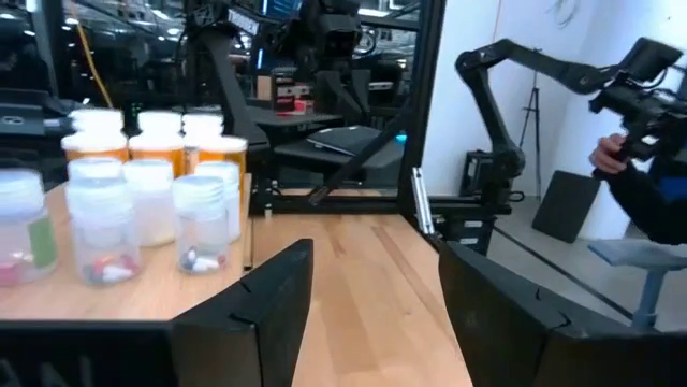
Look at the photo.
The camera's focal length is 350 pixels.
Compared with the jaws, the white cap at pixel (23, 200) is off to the left.
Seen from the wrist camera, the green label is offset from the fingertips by 19.0 centimetres to the left.
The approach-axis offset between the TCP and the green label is 8.4 centimetres.
